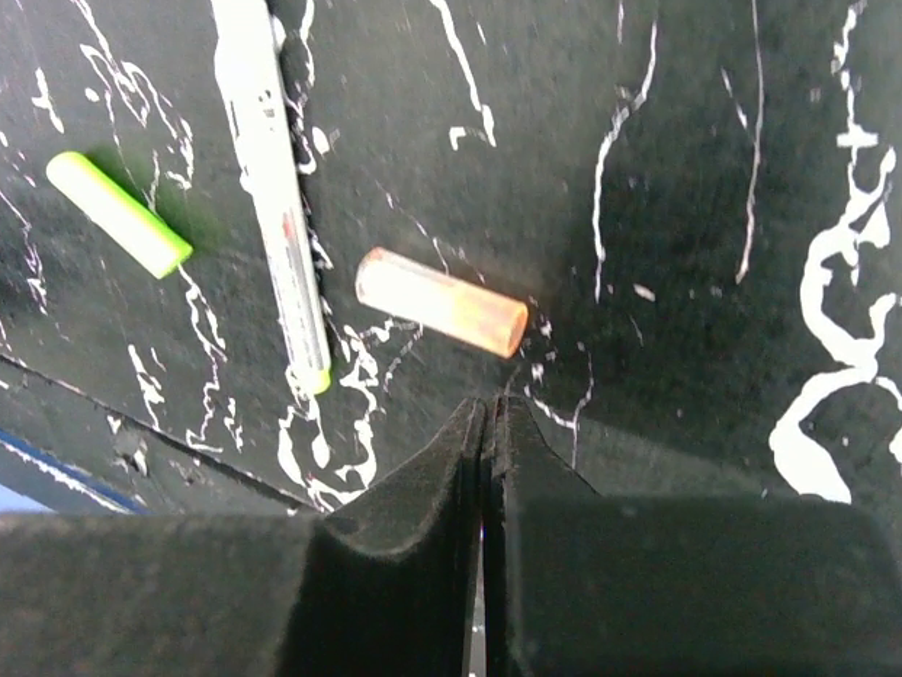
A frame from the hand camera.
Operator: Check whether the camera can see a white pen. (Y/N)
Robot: Y
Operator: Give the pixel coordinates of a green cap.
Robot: (118, 214)
